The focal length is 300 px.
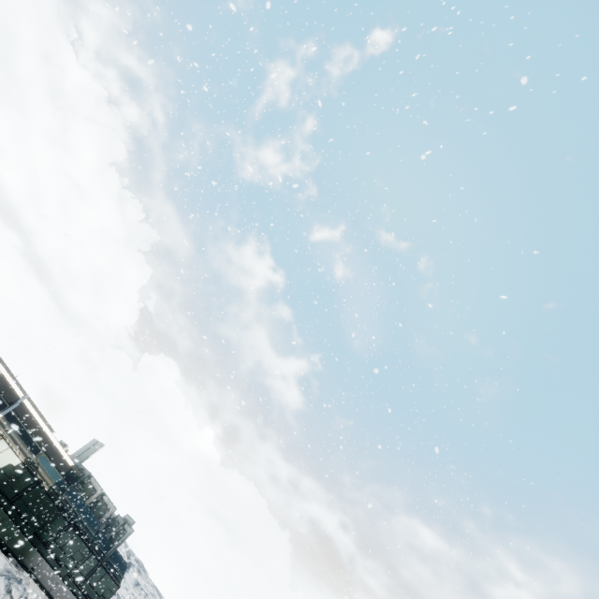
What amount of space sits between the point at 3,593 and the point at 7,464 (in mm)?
6381

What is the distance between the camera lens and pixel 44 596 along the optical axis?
18344mm

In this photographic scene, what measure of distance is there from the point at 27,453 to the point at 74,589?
914 centimetres

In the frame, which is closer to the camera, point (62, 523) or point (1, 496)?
point (1, 496)

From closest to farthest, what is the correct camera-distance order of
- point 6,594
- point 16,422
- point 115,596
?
point 6,594
point 16,422
point 115,596

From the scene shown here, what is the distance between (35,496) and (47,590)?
559cm

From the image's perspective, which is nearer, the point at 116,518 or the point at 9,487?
the point at 9,487

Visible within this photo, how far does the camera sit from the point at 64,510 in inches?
768

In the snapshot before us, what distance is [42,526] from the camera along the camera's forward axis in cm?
1848

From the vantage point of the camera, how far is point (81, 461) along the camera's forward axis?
2475cm

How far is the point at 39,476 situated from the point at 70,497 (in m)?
2.34

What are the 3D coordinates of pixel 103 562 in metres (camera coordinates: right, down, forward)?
(-13.42, 17.97, 20.50)

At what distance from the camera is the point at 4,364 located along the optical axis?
75.9 ft

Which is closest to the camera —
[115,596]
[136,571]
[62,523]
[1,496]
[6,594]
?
[6,594]

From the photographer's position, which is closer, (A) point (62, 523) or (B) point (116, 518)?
(A) point (62, 523)

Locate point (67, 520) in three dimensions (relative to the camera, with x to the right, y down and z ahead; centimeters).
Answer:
(-1496, 1430, 1934)

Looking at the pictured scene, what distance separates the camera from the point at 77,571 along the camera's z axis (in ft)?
63.2

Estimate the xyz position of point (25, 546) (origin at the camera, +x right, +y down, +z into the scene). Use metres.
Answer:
(-16.31, 14.69, 17.84)

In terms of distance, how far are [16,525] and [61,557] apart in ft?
11.6

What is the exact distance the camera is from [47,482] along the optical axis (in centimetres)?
1928

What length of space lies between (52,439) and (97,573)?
9.42 meters

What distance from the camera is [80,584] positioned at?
19.3 metres

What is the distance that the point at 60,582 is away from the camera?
18.6m
